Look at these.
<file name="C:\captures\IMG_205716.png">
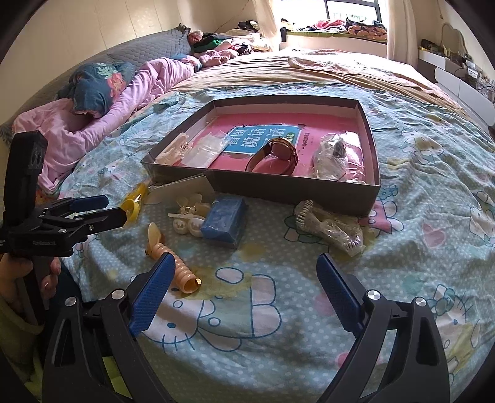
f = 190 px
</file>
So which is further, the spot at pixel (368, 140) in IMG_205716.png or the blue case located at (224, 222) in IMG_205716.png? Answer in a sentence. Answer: That would be the spot at pixel (368, 140) in IMG_205716.png.
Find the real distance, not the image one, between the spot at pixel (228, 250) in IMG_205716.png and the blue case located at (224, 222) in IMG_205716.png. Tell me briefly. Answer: roughly 2.6 centimeters
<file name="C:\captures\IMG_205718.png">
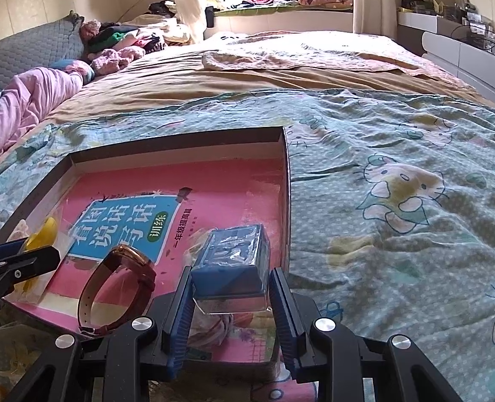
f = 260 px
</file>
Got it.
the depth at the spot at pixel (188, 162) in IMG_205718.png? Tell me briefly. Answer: About 29.6 centimeters from the camera.
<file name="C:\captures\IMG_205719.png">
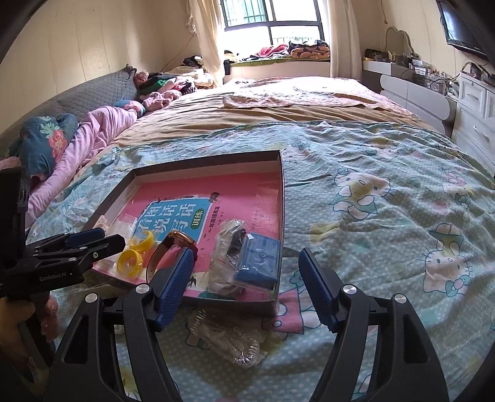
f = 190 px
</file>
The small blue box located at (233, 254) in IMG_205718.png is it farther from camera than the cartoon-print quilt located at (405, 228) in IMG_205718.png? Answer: No.
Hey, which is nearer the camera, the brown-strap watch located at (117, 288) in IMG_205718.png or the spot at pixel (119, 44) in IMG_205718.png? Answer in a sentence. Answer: The brown-strap watch located at (117, 288) in IMG_205718.png is nearer the lens.
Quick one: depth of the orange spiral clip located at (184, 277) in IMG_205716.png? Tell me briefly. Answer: Approximately 13.7 centimeters.
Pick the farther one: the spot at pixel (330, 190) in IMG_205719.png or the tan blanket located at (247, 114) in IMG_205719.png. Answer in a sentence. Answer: The tan blanket located at (247, 114) in IMG_205719.png, it's more distant.
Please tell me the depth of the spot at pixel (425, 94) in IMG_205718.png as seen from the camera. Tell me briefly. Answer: 39.8 centimeters or so.
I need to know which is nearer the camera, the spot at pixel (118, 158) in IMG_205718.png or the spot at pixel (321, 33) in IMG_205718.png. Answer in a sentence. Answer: The nearer one is the spot at pixel (118, 158) in IMG_205718.png.
